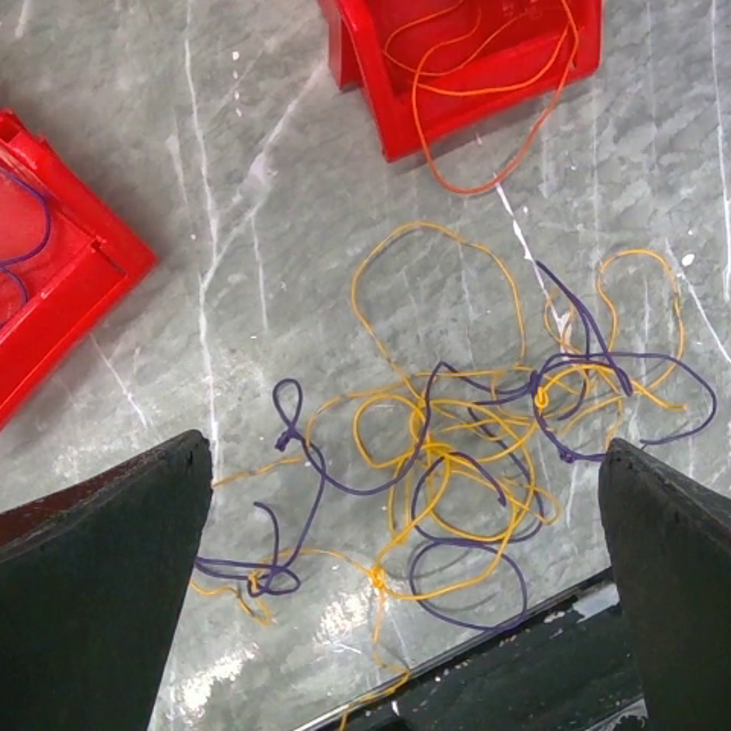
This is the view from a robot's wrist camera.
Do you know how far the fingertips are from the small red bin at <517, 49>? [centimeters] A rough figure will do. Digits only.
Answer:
23
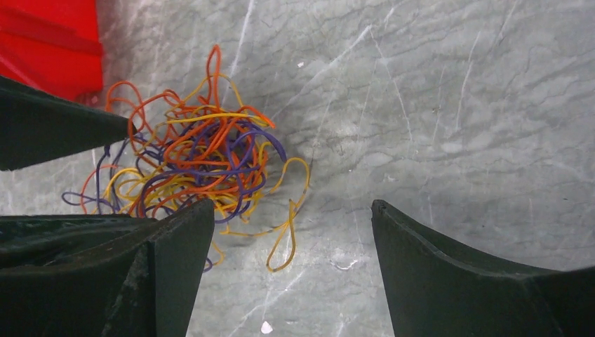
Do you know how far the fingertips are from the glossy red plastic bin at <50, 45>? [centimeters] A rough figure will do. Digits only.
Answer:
22
